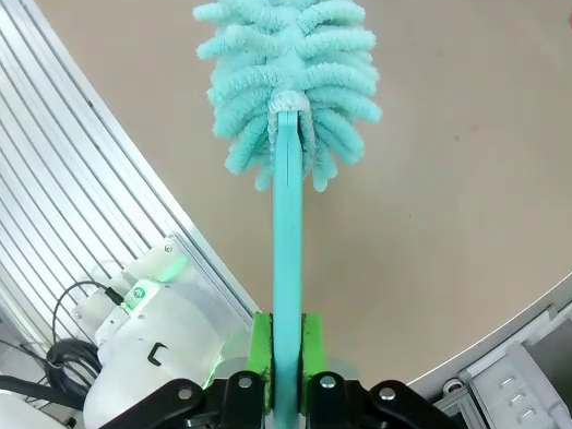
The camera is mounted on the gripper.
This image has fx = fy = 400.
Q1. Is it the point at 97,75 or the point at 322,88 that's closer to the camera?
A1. The point at 322,88.

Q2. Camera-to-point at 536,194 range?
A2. 13.7 inches.

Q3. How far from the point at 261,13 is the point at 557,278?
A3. 16.5 inches.

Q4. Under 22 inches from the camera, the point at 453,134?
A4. Yes.

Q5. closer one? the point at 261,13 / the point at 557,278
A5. The point at 261,13.

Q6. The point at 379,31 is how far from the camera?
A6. 13.0 inches.

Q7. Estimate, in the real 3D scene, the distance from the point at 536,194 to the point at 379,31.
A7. 8.7 inches.

